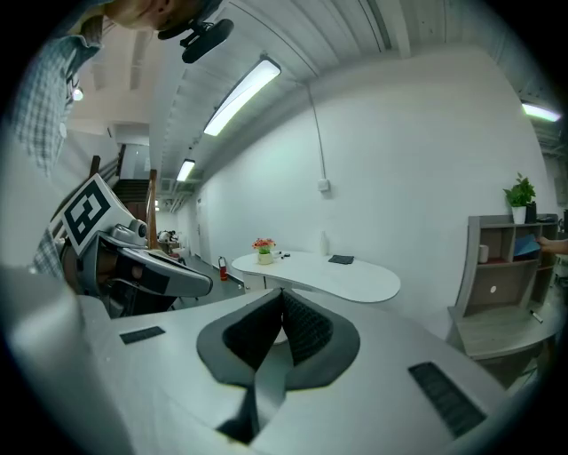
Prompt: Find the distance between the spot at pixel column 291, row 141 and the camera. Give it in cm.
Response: The spot at pixel column 291, row 141 sits about 128.5 centimetres away.

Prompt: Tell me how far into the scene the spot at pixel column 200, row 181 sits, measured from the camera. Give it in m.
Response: It's roughly 3.559 metres from the lens.

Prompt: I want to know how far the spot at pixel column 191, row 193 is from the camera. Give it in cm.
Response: Roughly 422.2 centimetres from the viewpoint.

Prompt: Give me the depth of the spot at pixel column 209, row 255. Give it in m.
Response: 3.228 metres or so.

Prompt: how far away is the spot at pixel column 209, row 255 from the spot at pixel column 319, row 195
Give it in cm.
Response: Roughly 326.5 centimetres.

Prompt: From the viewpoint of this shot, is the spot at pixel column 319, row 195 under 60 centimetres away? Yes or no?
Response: No

